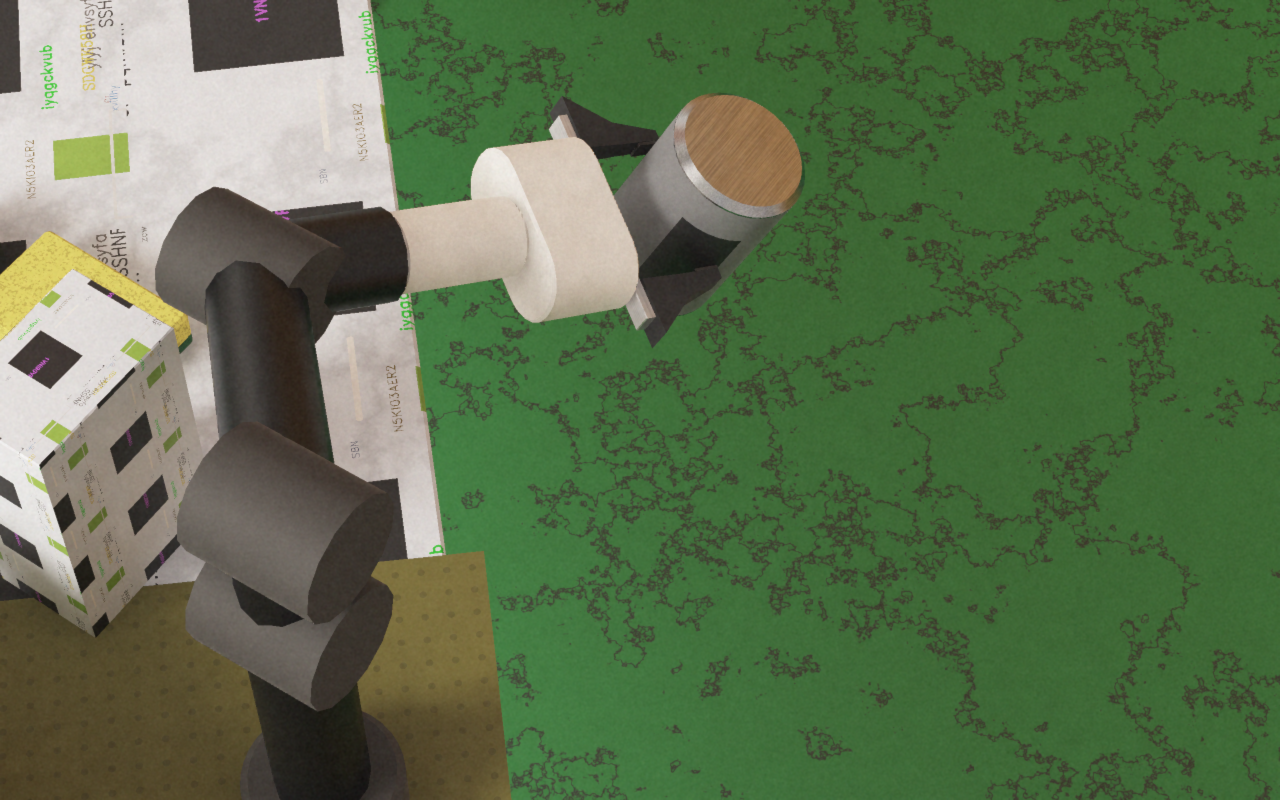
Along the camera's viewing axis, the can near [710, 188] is 1.27 m out.
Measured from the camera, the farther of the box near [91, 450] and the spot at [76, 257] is the spot at [76, 257].
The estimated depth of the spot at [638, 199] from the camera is 1.31 m.
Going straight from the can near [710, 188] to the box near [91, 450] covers 0.33 m.
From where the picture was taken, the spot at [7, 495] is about 1.24 m away.
